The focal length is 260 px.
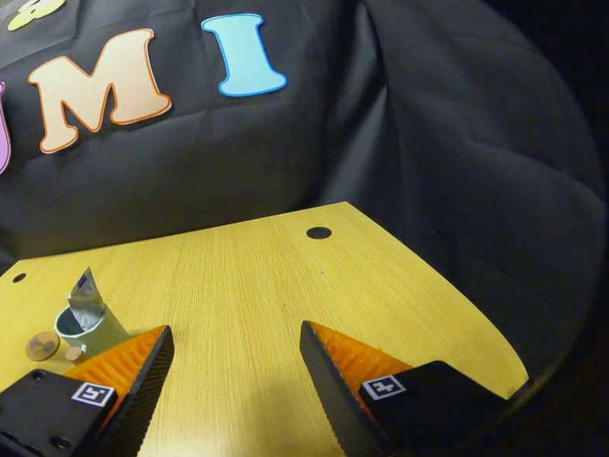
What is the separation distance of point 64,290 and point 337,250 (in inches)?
23.61

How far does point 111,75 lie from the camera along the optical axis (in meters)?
0.357

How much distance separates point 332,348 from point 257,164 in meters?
0.544

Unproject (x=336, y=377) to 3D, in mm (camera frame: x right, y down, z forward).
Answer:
(19, 73, 92)

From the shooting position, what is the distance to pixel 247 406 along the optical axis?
19.8 centimetres

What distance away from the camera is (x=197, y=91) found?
1.534 ft

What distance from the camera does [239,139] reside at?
543 mm

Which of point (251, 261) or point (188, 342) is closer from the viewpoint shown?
point (188, 342)

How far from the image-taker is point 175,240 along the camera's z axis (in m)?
0.555

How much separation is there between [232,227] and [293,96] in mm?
401

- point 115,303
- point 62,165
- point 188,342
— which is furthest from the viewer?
point 62,165

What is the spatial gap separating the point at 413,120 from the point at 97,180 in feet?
2.745

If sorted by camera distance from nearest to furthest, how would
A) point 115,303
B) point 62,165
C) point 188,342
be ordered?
point 188,342 < point 115,303 < point 62,165

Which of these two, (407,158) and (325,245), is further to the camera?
(407,158)

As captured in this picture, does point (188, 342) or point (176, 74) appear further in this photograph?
point (176, 74)

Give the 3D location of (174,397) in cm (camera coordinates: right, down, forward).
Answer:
(-12.7, 22.3, 19.5)

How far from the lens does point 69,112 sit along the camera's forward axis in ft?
1.125

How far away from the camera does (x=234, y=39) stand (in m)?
0.434

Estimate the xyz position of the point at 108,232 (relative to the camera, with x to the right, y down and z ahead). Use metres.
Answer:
(-0.523, 0.016, 0.529)

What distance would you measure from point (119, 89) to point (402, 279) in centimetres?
74.5

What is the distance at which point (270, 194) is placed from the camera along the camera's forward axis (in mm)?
631

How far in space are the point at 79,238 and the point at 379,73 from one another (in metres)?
1.003

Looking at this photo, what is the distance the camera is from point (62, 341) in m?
0.222
